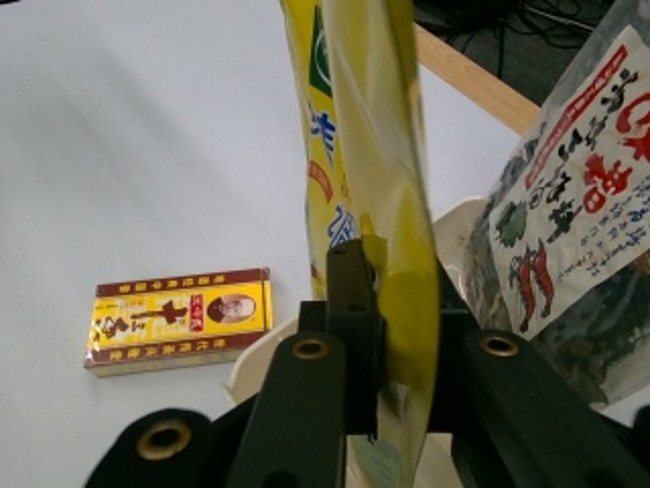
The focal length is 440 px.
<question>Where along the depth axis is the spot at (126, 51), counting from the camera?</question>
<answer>0.483 meters</answer>
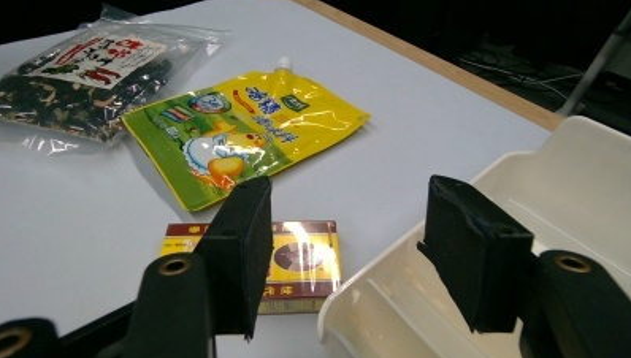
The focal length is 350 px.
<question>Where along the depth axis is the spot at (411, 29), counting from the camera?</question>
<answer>1.565 meters</answer>
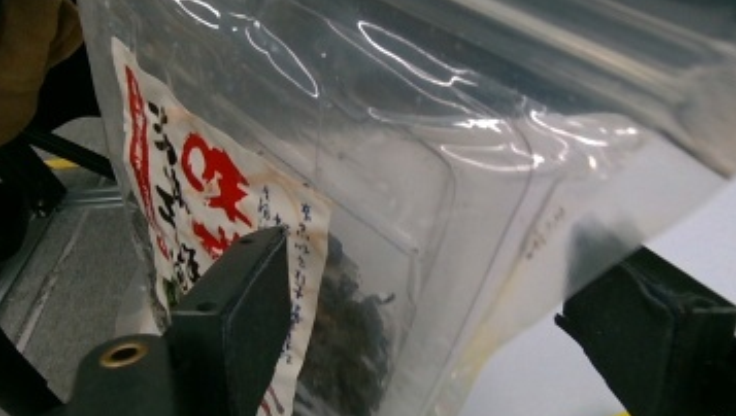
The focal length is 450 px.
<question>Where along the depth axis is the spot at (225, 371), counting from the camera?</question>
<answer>0.067 meters</answer>
